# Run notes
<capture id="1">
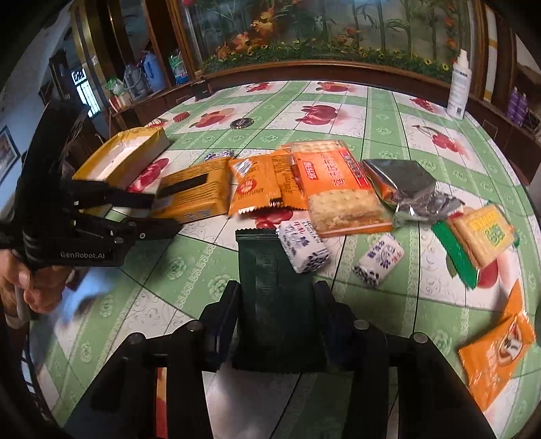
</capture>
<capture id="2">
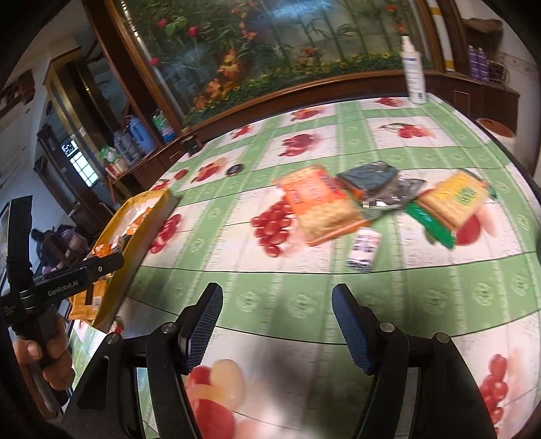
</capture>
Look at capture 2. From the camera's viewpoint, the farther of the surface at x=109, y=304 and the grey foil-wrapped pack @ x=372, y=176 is the surface at x=109, y=304.
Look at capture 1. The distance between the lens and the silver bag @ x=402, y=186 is fourteen centimetres.
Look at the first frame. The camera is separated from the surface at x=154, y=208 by eighteen centimetres.
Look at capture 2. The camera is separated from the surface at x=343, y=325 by nine centimetres.
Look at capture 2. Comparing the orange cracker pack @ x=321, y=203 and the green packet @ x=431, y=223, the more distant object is the orange cracker pack.
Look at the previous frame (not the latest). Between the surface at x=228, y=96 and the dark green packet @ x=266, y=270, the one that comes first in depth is the dark green packet @ x=266, y=270.
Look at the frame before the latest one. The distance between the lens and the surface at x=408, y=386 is five centimetres.
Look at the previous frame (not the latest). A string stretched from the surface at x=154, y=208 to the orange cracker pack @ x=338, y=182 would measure seventeen centimetres.
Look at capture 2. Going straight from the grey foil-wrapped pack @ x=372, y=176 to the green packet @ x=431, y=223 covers eight centimetres.
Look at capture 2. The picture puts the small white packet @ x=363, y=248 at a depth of fifteen centimetres.
